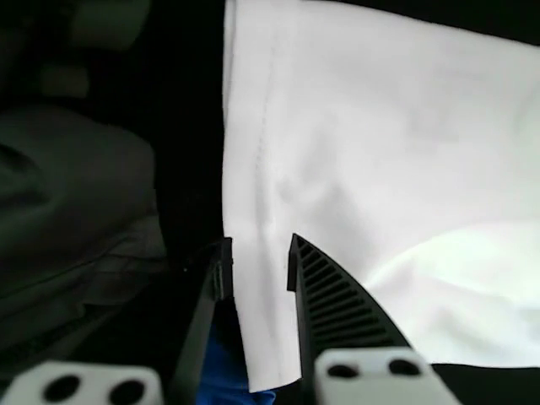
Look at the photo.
nearest to cam (the point at x=139, y=140|the point at x=344, y=367):
point at x=344, y=367
the point at x=189, y=189 distance to camera (m):
0.143
measured distance the point at x=344, y=367 to the point at x=139, y=140 (m):
0.100
